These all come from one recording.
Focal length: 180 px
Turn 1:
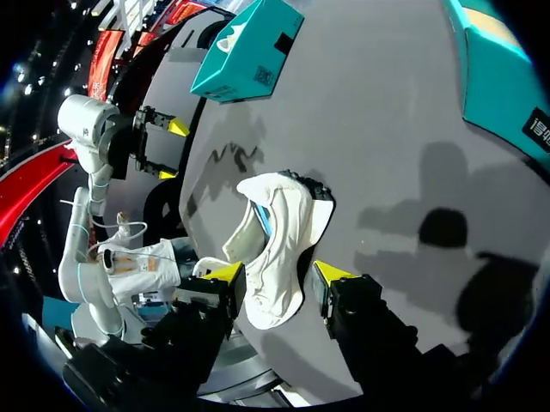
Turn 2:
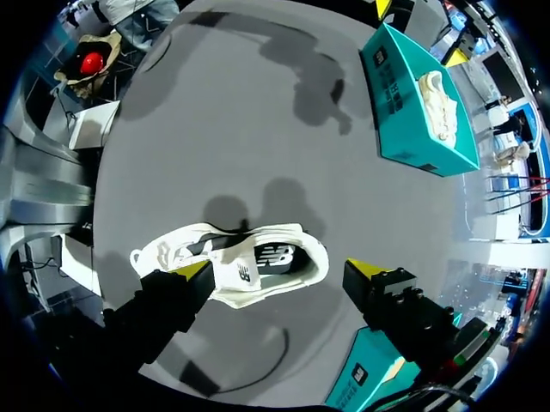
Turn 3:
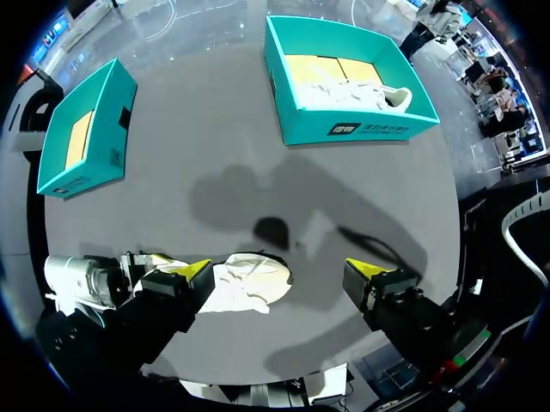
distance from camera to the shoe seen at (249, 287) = 27.4 centimetres.
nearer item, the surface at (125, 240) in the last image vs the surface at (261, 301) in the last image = The surface at (261, 301) in the last image.
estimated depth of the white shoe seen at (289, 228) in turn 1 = 22.0 centimetres.
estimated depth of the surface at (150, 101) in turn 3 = 35.2 centimetres.
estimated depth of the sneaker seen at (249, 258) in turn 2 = 19.6 centimetres.
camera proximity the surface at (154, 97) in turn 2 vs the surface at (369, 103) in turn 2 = The surface at (154, 97) in turn 2.
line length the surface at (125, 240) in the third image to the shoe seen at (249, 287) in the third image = 32.4 centimetres.
